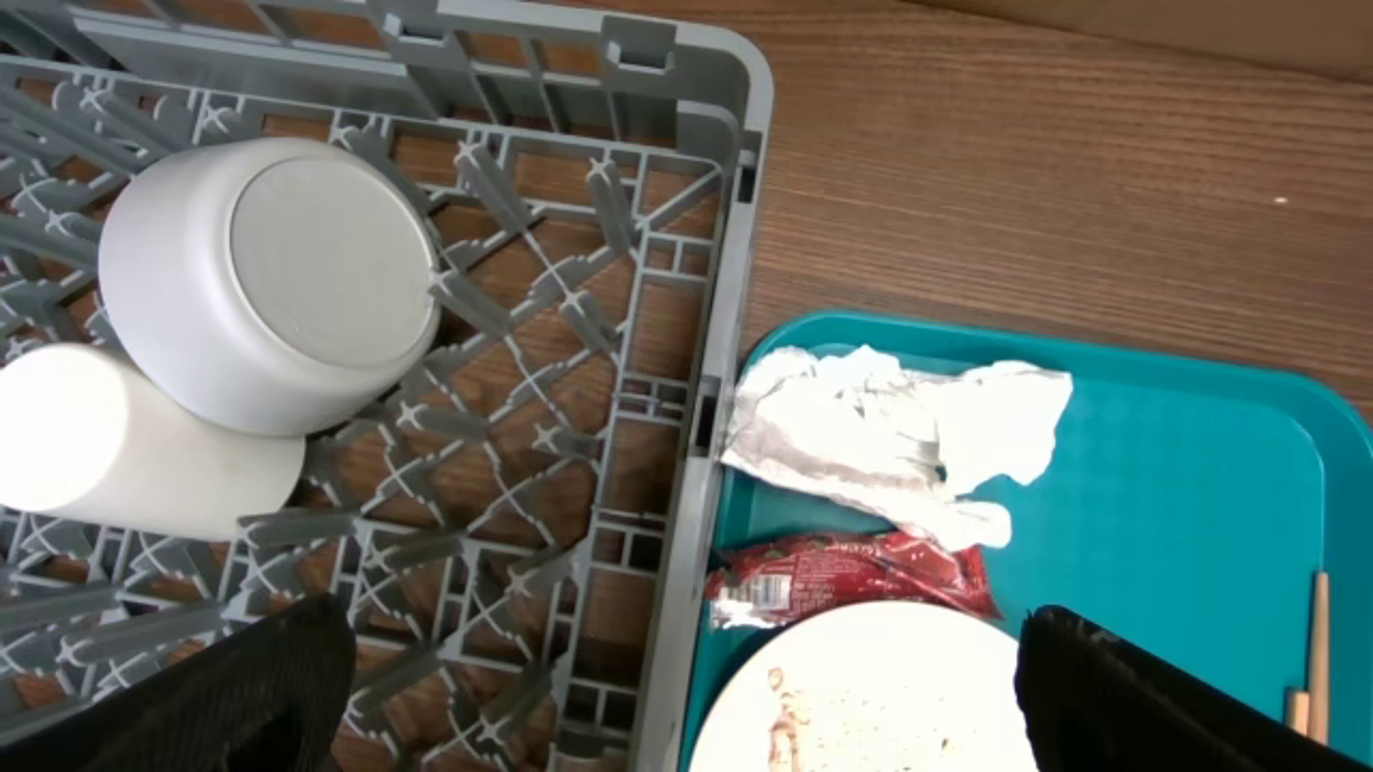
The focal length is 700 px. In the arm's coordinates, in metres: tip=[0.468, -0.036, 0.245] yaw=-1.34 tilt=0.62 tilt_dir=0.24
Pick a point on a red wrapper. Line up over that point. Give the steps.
Red wrapper: at (794, 577)
Where the gripper would land: (687, 553)
Error right in the picture ≈ 0.049 m
Error up in the picture ≈ -0.017 m
Picture right, in the arm's axes = (cos(yaw), sin(yaw)) = (cos(-1.34), sin(-1.34)) = (0.229, -0.973)
Picture up, in the arm's axes = (-sin(yaw), cos(yaw)) = (0.973, 0.229)
Move = error right × picture right + error up × picture up = 0.049 × (0.229, -0.973) + (-0.017) × (0.973, 0.229) = (-0.005, -0.052) m
Goal = tip + move = (0.468, -0.036) + (-0.005, -0.052) = (0.463, -0.088) m
Length of the move = √((-0.005)² + (-0.052)²) = 0.052 m
Already lined up (within 0.02 m)? 0.052 ≥ 0.02, so no
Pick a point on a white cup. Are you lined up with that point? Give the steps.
White cup: at (264, 239)
Where the gripper would land: (687, 553)
Error right in the picture ≈ -0.146 m
Error up in the picture ≈ 0.105 m
Picture right, in the arm's axes = (cos(yaw), sin(yaw)) = (cos(-1.34), sin(-1.34)) = (0.229, -0.973)
Picture up, in the arm's axes = (-sin(yaw), cos(yaw)) = (0.973, 0.229)
Move = error right × picture right + error up × picture up = -0.146 × (0.229, -0.973) + 0.105 × (0.973, 0.229) = (0.069, 0.166) m
Goal = tip + move = (0.468, -0.036) + (0.069, 0.166) = (0.537, 0.130) m
Length of the move = √(0.069² + 0.166²) = 0.180 m
Lined up (within 0.02 m)? 0.180 ≥ 0.02, so no
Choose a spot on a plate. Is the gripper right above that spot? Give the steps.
Plate: at (874, 693)
Where the gripper would land: (687, 553)
Error right in the picture ≈ 0.086 m
Error up in the picture ≈ -0.068 m
Picture right, in the arm's axes = (cos(yaw), sin(yaw)) = (cos(-1.34), sin(-1.34)) = (0.229, -0.973)
Picture up, in the arm's axes = (-sin(yaw), cos(yaw)) = (0.973, 0.229)
Move = error right × picture right + error up × picture up = 0.086 × (0.229, -0.973) + (-0.068) × (0.973, 0.229) = (-0.046, -0.099) m
Goal = tip + move = (0.468, -0.036) + (-0.046, -0.099) = (0.422, -0.135) m
Length of the move = √((-0.046)² + (-0.099)²) = 0.109 m
Lined up (within 0.02 m)? 0.109 ≥ 0.02, so no
